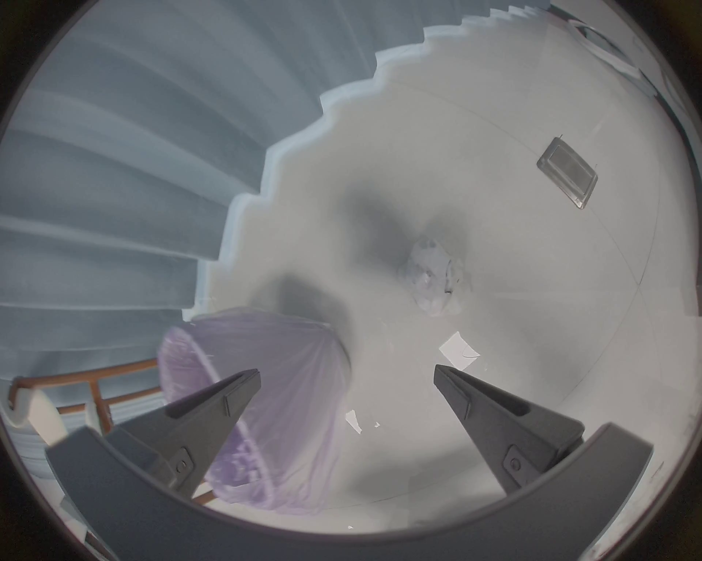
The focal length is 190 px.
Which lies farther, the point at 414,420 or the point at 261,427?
the point at 414,420

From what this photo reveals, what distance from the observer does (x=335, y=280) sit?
34.4 centimetres

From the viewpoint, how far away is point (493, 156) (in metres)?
0.238

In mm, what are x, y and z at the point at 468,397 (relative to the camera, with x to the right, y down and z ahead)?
(51, 49, 64)

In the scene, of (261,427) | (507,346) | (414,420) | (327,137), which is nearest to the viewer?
(261,427)

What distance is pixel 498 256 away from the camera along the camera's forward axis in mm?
239

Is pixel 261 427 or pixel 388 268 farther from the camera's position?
pixel 388 268

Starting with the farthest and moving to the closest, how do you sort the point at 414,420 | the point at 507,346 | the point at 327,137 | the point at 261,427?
the point at 327,137 > the point at 414,420 > the point at 507,346 > the point at 261,427

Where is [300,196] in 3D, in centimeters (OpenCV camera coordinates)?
(-10.7, -18.6, 38.1)

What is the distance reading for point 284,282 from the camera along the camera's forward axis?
0.390m

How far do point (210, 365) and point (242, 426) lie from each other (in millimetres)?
56

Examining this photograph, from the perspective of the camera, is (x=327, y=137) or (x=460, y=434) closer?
(x=460, y=434)

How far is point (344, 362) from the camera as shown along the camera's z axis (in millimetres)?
323

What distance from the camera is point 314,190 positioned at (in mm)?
369

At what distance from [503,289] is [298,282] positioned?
362mm

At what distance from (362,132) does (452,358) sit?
1.508 feet

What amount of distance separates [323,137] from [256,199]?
224mm

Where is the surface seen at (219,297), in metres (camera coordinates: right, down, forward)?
(-0.381, 0.044, 0.483)

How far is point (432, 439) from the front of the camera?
0.845ft

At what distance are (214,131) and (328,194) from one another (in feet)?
0.869

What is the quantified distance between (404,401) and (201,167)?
0.562m

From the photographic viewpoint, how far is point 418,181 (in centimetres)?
29.1

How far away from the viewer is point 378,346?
1.013 ft
